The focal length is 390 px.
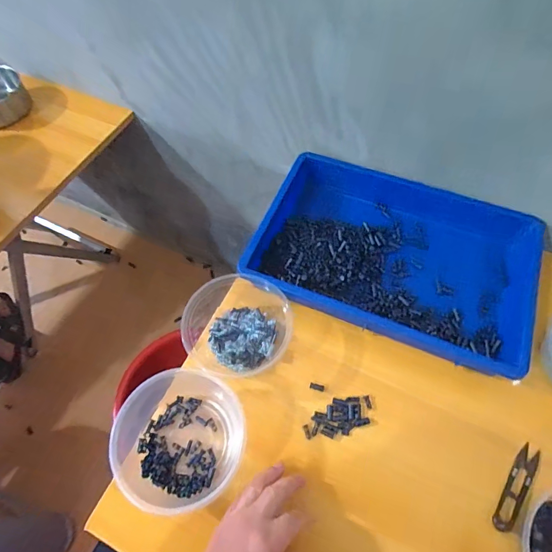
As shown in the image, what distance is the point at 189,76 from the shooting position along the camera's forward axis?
25.90 inches

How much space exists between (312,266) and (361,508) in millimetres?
308

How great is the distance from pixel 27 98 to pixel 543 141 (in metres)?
0.946

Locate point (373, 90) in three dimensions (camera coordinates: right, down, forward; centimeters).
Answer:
(13.2, -25.0, 52.3)

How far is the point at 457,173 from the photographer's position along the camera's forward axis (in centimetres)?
57.6

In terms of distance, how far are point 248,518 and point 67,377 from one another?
2.821 ft

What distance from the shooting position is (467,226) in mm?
591

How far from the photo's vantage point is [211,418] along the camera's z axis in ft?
1.573

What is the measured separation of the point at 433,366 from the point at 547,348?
0.147 meters

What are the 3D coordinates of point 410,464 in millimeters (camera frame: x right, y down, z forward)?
(165, 232, 481)

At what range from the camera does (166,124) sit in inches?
31.27

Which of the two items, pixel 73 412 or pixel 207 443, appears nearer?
pixel 207 443

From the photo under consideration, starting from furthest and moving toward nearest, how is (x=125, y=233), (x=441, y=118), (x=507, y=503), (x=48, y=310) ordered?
(x=125, y=233) > (x=48, y=310) > (x=441, y=118) > (x=507, y=503)

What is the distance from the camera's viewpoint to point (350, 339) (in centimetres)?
53.3

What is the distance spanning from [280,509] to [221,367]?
0.177 meters

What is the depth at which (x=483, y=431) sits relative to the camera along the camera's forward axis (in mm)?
490

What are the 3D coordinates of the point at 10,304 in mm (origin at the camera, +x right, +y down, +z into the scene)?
(-702, 75, 1013)

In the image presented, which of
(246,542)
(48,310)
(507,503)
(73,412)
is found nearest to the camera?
(246,542)

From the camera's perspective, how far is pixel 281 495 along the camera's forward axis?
0.409 metres

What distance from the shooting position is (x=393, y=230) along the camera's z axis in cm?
60.7

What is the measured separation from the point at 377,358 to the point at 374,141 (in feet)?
1.044

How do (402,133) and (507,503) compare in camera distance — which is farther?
(402,133)
